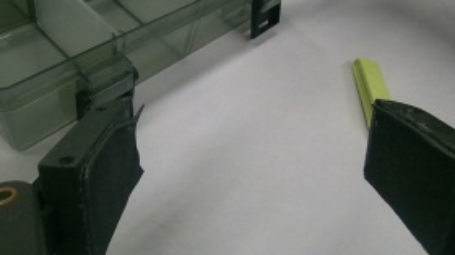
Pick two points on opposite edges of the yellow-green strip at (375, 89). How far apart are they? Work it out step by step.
Actual span ≈ 1.5 cm
Edges: (360, 94), (385, 87)
Span in the image = sqrt((385 - 360)^2 + (94 - 87)^2) = 26 px
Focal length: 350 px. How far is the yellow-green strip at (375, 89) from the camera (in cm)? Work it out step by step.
Depth = focal length * actual span / span in the image = 350 * 1.5 / 26 = 20.2 cm
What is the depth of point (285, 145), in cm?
18.2
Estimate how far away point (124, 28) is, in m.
0.20
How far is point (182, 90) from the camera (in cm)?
18.5
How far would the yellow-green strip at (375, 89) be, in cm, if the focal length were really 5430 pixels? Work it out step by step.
Depth = focal length * actual span / span in the image = 5430 * 1.5 / 26 = 313.3 cm
